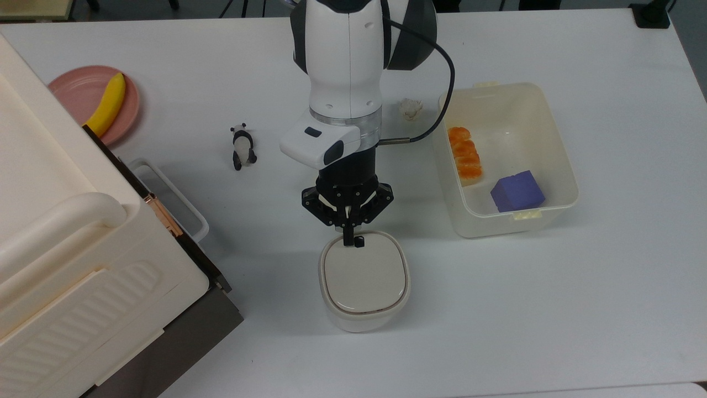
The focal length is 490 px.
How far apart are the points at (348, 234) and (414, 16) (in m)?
0.31
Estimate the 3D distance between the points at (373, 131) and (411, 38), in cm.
12.3
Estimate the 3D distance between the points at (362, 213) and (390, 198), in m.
0.05
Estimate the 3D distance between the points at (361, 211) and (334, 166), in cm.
11.6
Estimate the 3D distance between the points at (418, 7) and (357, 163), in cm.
19.9
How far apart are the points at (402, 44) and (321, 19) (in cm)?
13.5
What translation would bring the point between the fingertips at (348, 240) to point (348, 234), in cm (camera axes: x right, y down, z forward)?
0.1, -1.1, -1.4
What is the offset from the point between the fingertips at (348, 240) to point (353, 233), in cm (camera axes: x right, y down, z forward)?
0.7, -1.2, -2.4
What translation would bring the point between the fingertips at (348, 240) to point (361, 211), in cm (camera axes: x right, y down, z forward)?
1.9, -4.4, -3.1
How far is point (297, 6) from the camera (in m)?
0.59
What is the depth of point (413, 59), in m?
0.61
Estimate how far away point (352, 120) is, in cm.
55.5
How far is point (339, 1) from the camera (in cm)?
49.0
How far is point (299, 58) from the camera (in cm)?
58.5
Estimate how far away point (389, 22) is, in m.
0.58
